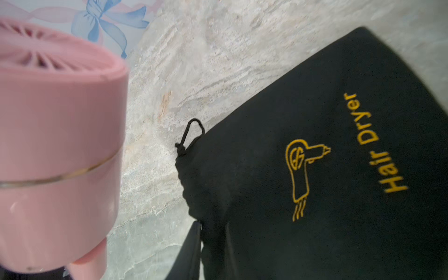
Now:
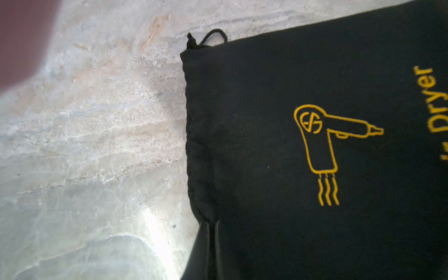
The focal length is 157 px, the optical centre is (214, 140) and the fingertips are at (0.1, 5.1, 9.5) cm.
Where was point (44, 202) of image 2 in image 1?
[128, 230]
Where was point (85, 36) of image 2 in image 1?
[126, 119]
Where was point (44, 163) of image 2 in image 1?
[123, 207]
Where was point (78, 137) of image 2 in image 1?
[137, 188]
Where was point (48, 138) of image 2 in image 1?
[121, 191]
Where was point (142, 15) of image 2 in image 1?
[155, 95]
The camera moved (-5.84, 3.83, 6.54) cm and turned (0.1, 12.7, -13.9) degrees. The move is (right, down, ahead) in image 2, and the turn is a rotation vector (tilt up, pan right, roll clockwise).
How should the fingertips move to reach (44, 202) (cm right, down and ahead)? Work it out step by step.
In image 1: (128, 230)
Lens distortion: small, but non-square pixels can throw off triangulation
Depth ≈ 14.3 cm
Right of the camera ≈ -15.5 cm
Down from the camera ≈ 5.3 cm
Offset = (right, down, depth) − fingertips = (-15.5, 5.3, 14.3) − (0.1, 5.1, 9.5) = (-15.6, 0.2, 4.8) cm
Would closing now pinch that exact spot? no
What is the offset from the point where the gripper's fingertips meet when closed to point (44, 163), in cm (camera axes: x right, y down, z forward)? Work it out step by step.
In image 1: (123, 207)
Lens distortion: small, but non-square pixels can throw off triangulation
Depth ≈ 15.4 cm
Right of the camera = (x − centre x) × depth ÷ focal length = (44 − 214) × 15.4 ÷ 157 = -16.7 cm
Down from the camera = (y − centre y) × depth ÷ focal length = (163 − 140) × 15.4 ÷ 157 = 2.3 cm
Offset = (right, down, depth) − fingertips = (-16.7, 2.3, 15.4) − (0.1, 5.1, 9.5) = (-16.8, -2.8, 5.9) cm
Would closing now pinch that exact spot? no
